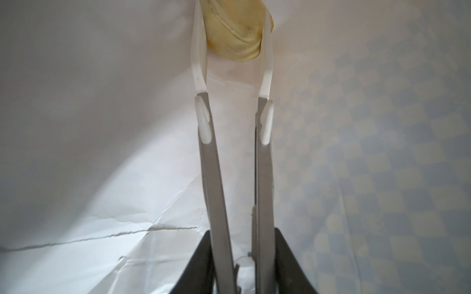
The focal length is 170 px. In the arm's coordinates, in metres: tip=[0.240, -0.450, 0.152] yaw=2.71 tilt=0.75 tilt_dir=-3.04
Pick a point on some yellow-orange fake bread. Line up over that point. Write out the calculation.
Yellow-orange fake bread: at (233, 45)
Going straight down, the gripper lands at: (166, 180)
Gap right in the image ≈ 0.044 m
Gap up in the image ≈ 0.129 m
Image right, in the arm's axes = (cos(yaw), sin(yaw)) = (cos(2.71), sin(2.71)) = (-0.908, 0.418)
Image up, in the arm's axes = (-sin(yaw), cos(yaw)) = (-0.418, -0.908)
Move = gap right * image right + gap up * image up = 0.044 * (-0.908, 0.418) + 0.129 * (-0.418, -0.908) = (-0.094, -0.099) m
New position = tip + move = (0.240, -0.450) + (-0.094, -0.099) = (0.146, -0.549) m
Distance to move = sqrt((-0.094)^2 + (-0.099)^2) = 0.137 m
Lined up before moving (within 0.02 m)? 0.137 >= 0.02, so no
